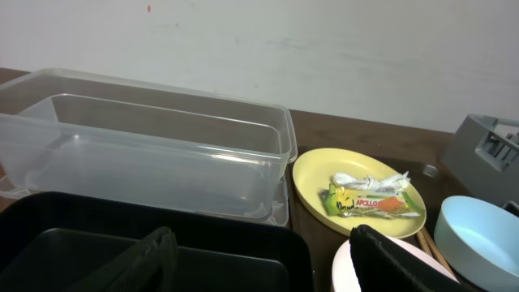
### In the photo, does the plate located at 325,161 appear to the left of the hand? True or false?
False

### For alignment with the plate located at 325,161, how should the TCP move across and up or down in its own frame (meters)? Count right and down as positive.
0.104, 0.139

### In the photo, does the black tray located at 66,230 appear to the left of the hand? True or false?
True

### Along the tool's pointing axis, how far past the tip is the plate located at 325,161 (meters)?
0.304

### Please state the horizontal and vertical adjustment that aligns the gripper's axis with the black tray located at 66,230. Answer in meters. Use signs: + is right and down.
-0.193, 0.117

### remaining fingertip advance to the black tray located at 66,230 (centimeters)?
12.4

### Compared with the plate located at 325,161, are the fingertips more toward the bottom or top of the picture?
Bottom

